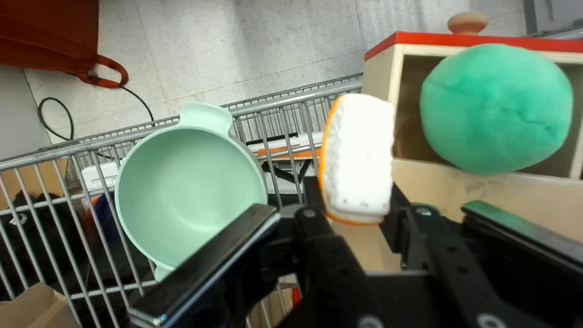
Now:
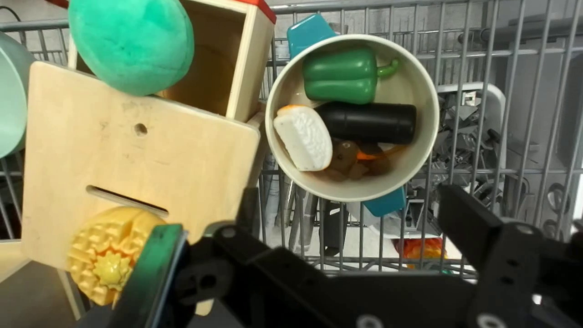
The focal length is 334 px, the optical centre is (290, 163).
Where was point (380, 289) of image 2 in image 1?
on the gripper
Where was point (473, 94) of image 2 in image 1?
hidden
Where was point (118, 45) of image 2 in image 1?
[545, 126]
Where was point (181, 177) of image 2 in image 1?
hidden
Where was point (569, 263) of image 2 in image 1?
on the gripper
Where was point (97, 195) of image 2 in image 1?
hidden
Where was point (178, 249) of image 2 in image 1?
on the gripper
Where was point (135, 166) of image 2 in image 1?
hidden
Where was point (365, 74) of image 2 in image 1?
out of view
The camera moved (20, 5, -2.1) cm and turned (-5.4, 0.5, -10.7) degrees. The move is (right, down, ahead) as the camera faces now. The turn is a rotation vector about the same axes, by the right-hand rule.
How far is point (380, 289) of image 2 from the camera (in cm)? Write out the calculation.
Same point in image 1: it moves with the camera, so can't triangulate
Depth by eye ≈ 9.1 cm
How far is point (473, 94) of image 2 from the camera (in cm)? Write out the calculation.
Same point in image 1: hidden, so can't triangulate
Depth by eye ≈ 73.3 cm
